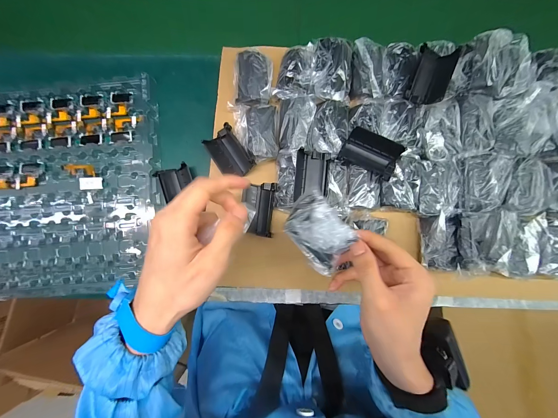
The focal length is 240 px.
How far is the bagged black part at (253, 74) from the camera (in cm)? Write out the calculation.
Endpoints: (253, 49), (253, 105)
Real size: about 7.7 cm
Apparent size = 105 - 49 = 56 px
Depth = focal length * real size / apparent size = 240 * 7.7 / 56 = 33.0 cm
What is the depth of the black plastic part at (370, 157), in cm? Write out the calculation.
Endpoints: (343, 144), (395, 166)
Real size: about 7.3 cm
Apparent size = sqrt((395 - 343)^2 + (166 - 144)^2) = 56 px
Depth = focal length * real size / apparent size = 240 * 7.3 / 56 = 31.3 cm
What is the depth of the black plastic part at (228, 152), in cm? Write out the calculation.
Endpoints: (217, 132), (246, 174)
Real size: about 7.0 cm
Apparent size = sqrt((246 - 217)^2 + (174 - 132)^2) = 51 px
Depth = focal length * real size / apparent size = 240 * 7.0 / 51 = 32.9 cm
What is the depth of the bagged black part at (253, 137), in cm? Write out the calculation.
Endpoints: (256, 104), (256, 162)
Real size: about 7.9 cm
Apparent size = 162 - 104 = 58 px
Depth = focal length * real size / apparent size = 240 * 7.9 / 58 = 32.7 cm
